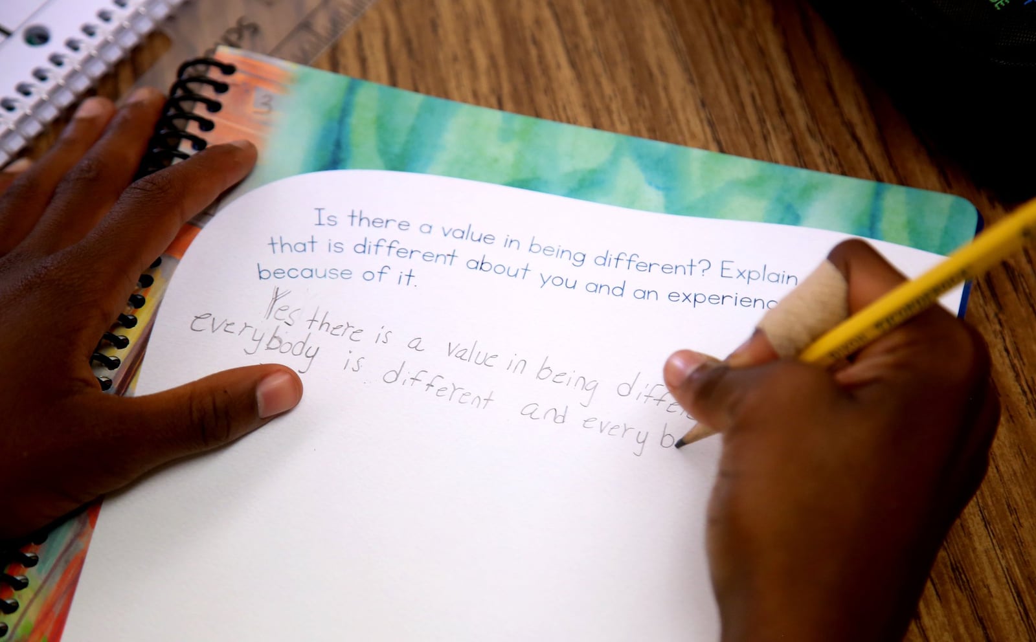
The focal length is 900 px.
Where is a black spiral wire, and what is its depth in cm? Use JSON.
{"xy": [158, 162], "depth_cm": 22.9}
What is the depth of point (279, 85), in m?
0.236
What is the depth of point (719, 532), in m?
0.168
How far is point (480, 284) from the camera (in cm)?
21.2
